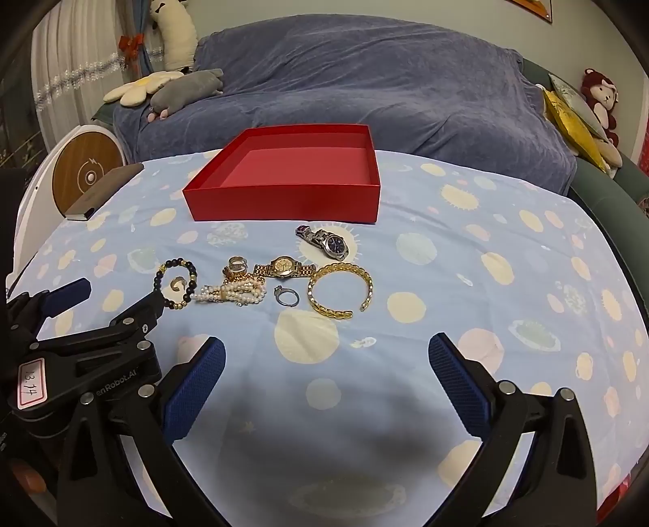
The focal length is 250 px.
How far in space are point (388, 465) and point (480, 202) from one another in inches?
14.43

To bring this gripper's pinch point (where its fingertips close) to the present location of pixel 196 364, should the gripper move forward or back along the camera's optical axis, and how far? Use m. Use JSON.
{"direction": "back", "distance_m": 0.049}

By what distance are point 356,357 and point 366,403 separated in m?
0.04

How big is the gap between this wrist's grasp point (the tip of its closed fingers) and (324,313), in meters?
0.08

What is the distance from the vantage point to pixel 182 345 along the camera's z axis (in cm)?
18.1

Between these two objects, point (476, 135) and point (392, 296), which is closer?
point (392, 296)

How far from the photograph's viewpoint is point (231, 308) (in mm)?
209

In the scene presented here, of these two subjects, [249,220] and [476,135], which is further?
[476,135]

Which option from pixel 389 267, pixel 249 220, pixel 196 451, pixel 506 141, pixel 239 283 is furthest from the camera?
pixel 506 141

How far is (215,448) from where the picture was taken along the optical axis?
0.413ft

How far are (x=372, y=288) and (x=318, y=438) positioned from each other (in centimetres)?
13.5

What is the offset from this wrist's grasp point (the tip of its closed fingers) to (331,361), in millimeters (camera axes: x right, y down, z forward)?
(4, 36, 47)

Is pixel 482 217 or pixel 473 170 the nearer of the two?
pixel 482 217

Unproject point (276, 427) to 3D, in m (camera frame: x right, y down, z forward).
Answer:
(-0.033, 0.112, 0.141)

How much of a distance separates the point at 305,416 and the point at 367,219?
0.696ft

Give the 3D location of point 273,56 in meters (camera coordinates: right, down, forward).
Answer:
(-0.278, -1.121, 0.991)

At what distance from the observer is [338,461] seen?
125 mm

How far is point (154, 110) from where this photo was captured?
86.6cm

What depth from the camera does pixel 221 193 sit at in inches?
10.51

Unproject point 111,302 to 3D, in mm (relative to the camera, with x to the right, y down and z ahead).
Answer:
(-246, 45, 207)

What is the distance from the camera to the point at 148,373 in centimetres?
8.7

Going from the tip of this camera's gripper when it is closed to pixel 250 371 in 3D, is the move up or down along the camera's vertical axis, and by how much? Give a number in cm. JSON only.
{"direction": "down", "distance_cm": 4.5}

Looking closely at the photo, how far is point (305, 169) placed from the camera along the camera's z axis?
38.3cm

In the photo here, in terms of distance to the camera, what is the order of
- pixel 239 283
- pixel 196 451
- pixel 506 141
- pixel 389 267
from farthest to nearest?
pixel 506 141, pixel 389 267, pixel 239 283, pixel 196 451

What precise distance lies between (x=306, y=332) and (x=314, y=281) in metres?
0.05

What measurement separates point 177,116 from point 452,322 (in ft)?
4.15

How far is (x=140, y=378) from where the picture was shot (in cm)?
8.4
